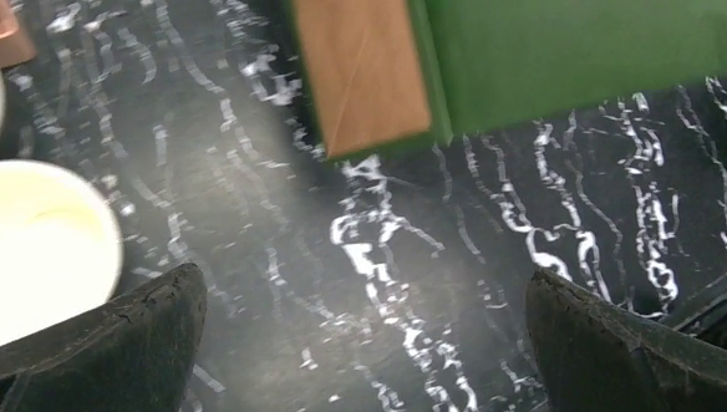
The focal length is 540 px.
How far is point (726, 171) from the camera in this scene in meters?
0.529

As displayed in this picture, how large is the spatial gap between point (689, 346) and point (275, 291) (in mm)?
324

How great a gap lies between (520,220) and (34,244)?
1.154 ft

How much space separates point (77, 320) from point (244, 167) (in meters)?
0.293

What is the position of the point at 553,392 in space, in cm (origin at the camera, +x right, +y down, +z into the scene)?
(4.6, 4.5, 12.7)

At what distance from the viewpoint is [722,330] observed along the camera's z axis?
0.500 metres

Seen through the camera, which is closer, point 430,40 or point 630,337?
point 630,337

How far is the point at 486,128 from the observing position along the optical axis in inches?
10.15

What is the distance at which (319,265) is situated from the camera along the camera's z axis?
0.399 meters

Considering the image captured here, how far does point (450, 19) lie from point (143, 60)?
0.747 feet

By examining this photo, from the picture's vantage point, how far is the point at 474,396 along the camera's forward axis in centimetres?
42.8

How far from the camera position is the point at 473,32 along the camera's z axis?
0.827ft

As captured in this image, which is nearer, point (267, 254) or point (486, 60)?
point (486, 60)

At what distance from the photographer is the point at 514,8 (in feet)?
0.802

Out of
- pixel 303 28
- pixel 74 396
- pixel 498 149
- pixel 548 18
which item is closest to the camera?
pixel 74 396

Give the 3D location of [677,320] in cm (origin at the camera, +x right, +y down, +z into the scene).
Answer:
(29.6, 10.8, 49.5)

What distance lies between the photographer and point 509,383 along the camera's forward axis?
43.8cm

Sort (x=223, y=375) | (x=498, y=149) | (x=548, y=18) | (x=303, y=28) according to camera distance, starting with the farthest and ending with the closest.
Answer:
(x=498, y=149) → (x=223, y=375) → (x=303, y=28) → (x=548, y=18)

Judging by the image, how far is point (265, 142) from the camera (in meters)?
0.395

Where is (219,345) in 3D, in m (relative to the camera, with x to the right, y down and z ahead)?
(-0.100, 0.097, 0.374)

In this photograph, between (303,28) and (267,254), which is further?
(267,254)

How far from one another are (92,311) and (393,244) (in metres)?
0.320

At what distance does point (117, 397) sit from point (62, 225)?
0.182m
